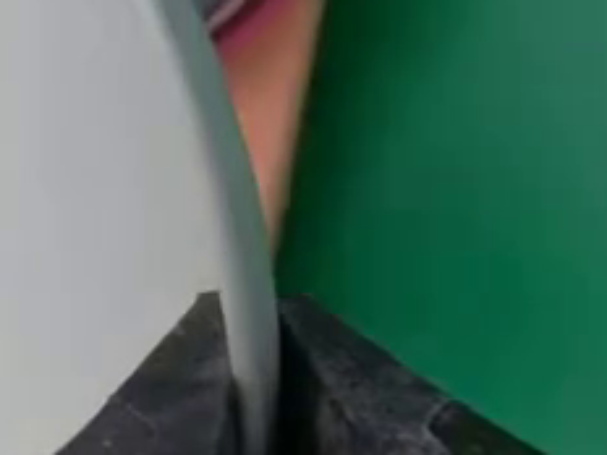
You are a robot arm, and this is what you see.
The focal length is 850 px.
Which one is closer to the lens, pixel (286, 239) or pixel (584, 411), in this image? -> pixel (584, 411)
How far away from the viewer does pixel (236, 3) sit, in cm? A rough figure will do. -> 27 cm
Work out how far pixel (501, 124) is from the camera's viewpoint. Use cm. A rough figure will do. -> 32 cm
